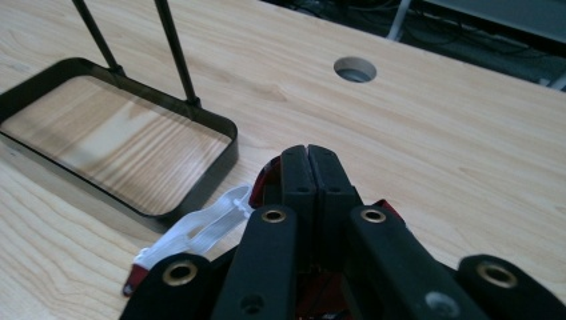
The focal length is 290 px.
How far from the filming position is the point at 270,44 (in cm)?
35.6

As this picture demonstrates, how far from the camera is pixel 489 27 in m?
1.611

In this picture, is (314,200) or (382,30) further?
(382,30)

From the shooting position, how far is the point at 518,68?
1489mm

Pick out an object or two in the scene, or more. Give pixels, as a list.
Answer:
- dark red cloth (267, 175)

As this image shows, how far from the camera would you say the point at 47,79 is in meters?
0.268

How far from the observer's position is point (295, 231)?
2.64 inches

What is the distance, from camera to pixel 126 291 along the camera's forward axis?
0.179 metres

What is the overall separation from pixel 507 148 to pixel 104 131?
36.8 centimetres

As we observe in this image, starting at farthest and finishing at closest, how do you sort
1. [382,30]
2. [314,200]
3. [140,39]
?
[382,30]
[140,39]
[314,200]

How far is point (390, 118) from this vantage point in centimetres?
28.9

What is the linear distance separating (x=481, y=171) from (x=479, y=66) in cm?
157.5

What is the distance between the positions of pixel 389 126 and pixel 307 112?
0.080 metres

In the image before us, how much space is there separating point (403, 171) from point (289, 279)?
22.2cm

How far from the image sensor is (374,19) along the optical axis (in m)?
1.703

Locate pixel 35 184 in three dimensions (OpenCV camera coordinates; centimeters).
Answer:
(-19.5, 2.0, 22.7)

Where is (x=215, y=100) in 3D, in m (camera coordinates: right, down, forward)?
(-0.067, -0.060, 0.292)

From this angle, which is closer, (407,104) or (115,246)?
(115,246)
